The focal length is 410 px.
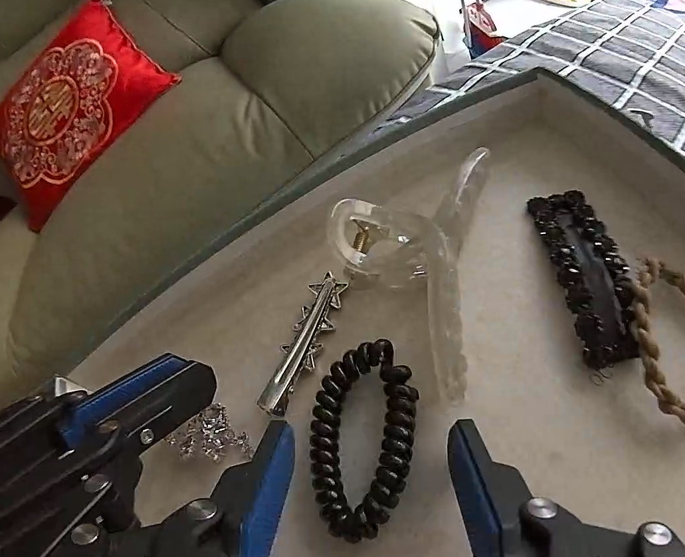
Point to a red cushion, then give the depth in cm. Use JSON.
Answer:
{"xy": [68, 108], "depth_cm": 60.9}

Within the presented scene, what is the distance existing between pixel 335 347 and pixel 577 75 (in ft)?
0.74

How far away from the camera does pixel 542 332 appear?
13.3 centimetres

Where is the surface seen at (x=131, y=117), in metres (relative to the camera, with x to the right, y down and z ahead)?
(-0.385, -0.303, 0.638)

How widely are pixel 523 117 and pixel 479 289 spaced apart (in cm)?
9.6

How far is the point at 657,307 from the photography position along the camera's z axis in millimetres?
120

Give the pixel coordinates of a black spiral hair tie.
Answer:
(367, 440)

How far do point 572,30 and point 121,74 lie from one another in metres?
0.73

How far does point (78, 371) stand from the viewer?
0.17 metres

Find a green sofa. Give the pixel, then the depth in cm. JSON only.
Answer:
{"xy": [181, 141], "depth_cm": 48.4}

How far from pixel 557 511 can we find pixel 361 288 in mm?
116

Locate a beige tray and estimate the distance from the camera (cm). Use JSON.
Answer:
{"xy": [579, 473], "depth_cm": 10.3}

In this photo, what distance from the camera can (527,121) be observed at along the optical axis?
17.8 cm

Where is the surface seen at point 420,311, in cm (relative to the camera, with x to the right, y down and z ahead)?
(2.9, 1.2, 15.3)

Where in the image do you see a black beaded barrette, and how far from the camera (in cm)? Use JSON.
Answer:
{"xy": [586, 280], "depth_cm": 12.9}

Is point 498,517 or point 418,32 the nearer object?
point 498,517

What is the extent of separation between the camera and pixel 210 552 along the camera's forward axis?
2.47 inches

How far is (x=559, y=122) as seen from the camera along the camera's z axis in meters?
0.17

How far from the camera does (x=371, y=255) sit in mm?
150

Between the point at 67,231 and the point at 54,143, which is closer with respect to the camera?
the point at 67,231

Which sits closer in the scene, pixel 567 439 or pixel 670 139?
pixel 567 439

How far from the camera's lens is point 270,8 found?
24.10 inches

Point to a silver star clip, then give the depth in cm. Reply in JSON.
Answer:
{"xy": [303, 340], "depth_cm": 15.6}
